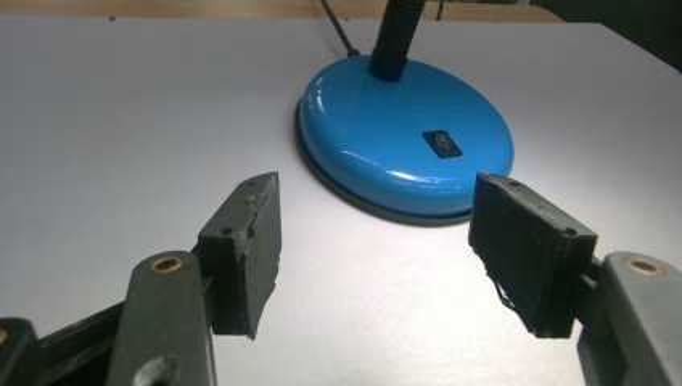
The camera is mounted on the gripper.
Operator: i need the depth for pixel (409, 150)
Robot: 19 centimetres
Operator: Could you check if the black switch at (443, 143) is closer to the camera than 10 centimetres?
Robot: nope
Operator: Find the distance between pixel (68, 274) and the camera.
Robot: 14 centimetres
Operator: distance from camera to the tabletop at (129, 105)?
Robot: 21 centimetres
